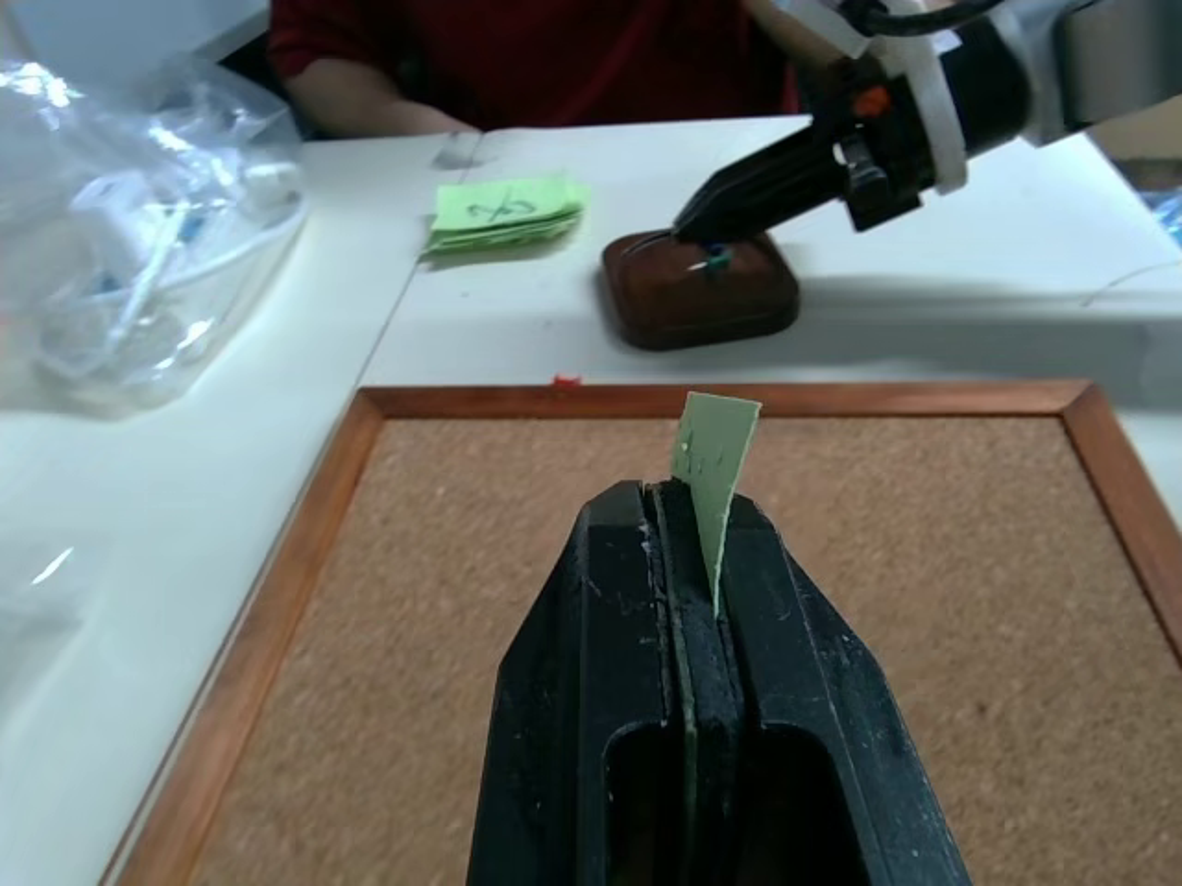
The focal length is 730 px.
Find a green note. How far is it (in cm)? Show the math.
Location: (519, 211)
Edge pixels: (434, 219), (583, 206)
Size in the image = √((583 − 434)² + (219 − 206)²) = 150 px
Actual size ≈ 8.8 cm
Depth = focal length × actual size / size in the image = 730 × 8.8 / 150 = 42.8 cm
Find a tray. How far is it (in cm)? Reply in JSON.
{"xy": [987, 530], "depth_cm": 23.7}
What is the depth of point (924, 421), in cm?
27.4
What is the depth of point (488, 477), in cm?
27.7
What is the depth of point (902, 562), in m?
0.232
